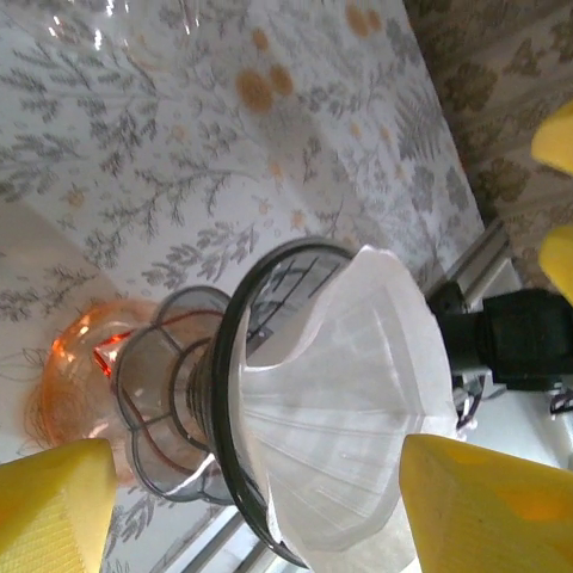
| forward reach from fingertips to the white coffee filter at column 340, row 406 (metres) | 0.08 |
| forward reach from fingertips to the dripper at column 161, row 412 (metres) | 0.08 |
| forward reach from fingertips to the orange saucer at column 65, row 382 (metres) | 0.14 |
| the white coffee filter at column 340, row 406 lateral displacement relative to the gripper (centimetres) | 4 to the right |
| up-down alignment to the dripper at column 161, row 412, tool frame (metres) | 0.06 down |
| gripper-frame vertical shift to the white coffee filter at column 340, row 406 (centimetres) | 6 down |
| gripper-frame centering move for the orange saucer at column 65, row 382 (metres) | 0.10 to the left, 0.09 down |
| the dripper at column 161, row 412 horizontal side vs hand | left |
